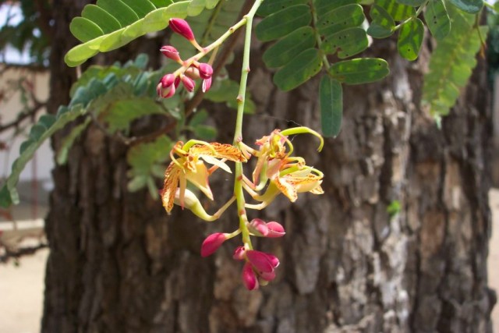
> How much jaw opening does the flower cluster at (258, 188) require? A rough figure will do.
roughly 0.05 m
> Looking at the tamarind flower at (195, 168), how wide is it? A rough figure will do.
roughly 0.02 m
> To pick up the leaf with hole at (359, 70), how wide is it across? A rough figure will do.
roughly 0.01 m
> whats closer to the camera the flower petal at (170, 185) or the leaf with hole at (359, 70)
the flower petal
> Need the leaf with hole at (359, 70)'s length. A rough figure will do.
roughly 0.02 m
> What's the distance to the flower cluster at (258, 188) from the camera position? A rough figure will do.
roughly 0.31 m
